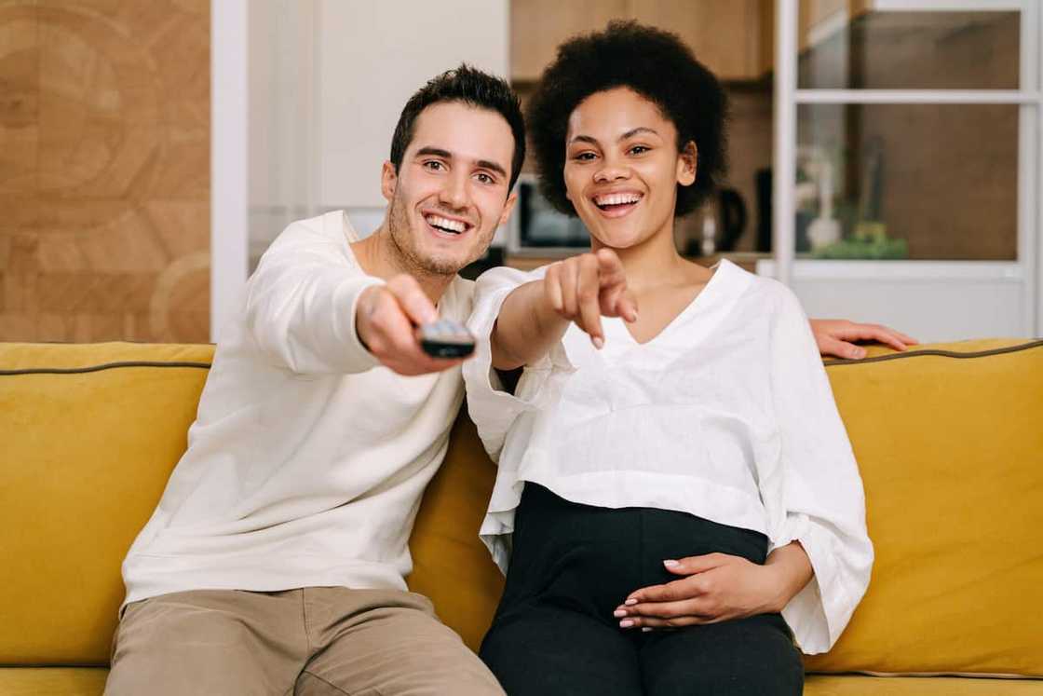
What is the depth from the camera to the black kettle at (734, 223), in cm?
496.9
